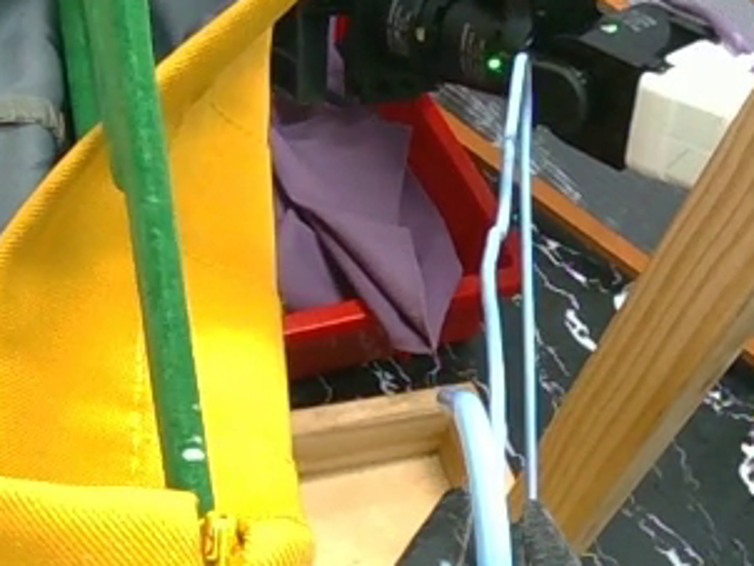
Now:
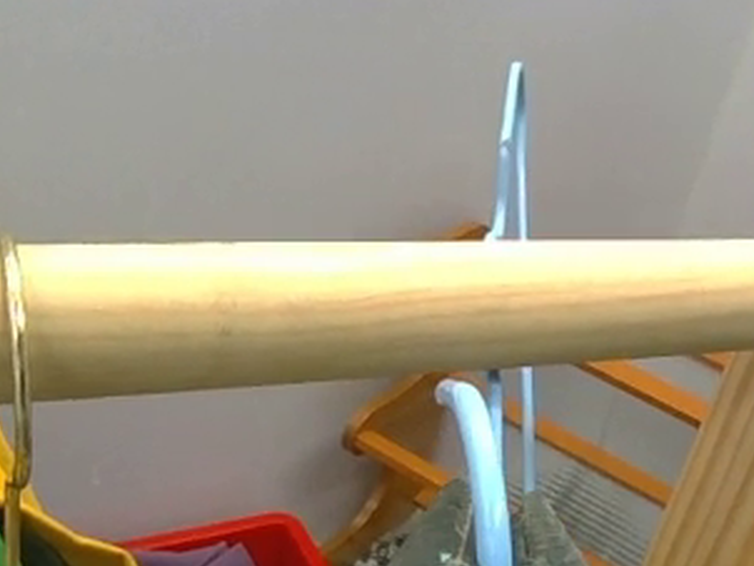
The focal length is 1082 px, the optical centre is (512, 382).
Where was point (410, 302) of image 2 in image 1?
out of view
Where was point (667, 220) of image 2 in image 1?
out of view
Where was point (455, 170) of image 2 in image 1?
out of view
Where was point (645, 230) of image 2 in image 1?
out of view
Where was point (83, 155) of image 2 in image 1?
out of view
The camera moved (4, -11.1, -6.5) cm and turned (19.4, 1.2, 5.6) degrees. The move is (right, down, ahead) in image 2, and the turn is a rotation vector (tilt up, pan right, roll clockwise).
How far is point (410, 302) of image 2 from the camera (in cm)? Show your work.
Same point in image 1: out of view, so can't triangulate
Depth: about 21.1 cm
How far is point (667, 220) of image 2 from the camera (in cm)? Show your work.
Same point in image 1: out of view, so can't triangulate
Depth: about 100.6 cm
